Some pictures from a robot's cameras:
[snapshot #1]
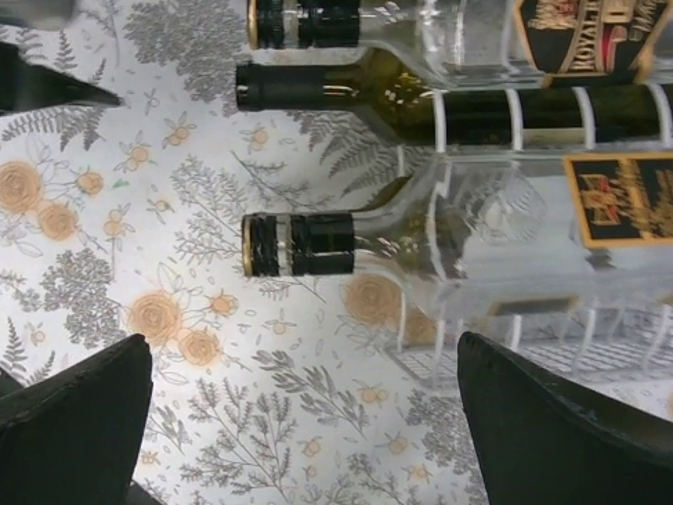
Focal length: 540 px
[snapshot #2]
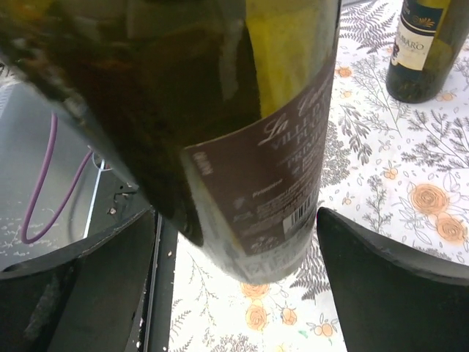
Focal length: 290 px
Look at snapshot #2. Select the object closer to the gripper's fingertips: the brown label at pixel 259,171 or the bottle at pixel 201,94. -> The brown label
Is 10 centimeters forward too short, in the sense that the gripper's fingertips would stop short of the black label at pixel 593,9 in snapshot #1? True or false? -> True
